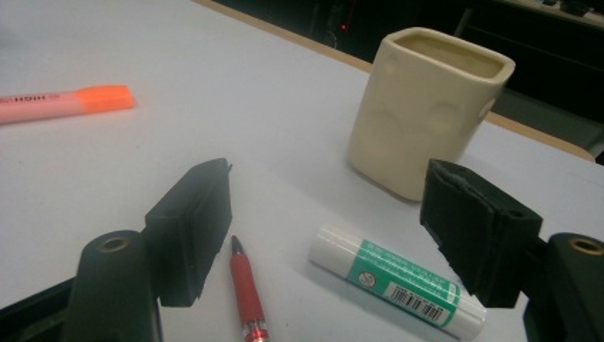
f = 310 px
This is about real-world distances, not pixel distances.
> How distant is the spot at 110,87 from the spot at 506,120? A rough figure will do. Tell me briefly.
About 50 cm apart.
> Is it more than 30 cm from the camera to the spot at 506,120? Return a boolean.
true
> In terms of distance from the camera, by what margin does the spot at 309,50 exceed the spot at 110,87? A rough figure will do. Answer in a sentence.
The spot at 309,50 is farther by 20 cm.
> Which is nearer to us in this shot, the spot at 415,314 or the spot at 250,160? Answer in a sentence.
The spot at 415,314 is in front.
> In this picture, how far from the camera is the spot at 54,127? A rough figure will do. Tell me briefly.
25 cm or so.
